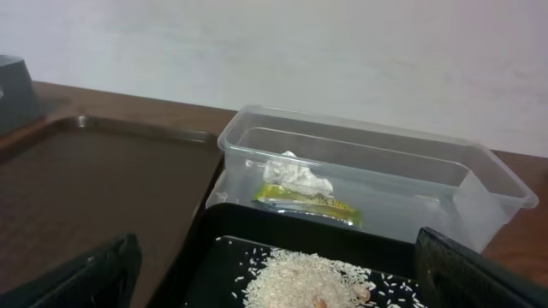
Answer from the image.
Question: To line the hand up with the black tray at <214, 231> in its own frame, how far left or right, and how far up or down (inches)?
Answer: Left: 2.5 inches, then down: 5.1 inches

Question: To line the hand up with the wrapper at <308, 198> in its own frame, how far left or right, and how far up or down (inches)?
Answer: Right: 1.8 inches, then down: 4.9 inches

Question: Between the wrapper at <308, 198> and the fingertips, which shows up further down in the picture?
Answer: The fingertips

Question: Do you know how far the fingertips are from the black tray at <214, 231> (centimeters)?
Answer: About 21.9 centimeters

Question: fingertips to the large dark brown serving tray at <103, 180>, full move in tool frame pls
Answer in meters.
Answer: Left: 0.229 meters, then down: 0.118 meters, then forward: 0.249 meters

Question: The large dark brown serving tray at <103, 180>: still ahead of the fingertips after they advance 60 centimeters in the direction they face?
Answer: No

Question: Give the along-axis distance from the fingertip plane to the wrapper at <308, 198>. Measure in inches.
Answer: About 8.6 inches

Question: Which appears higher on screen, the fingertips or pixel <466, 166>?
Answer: Pixel <466, 166>

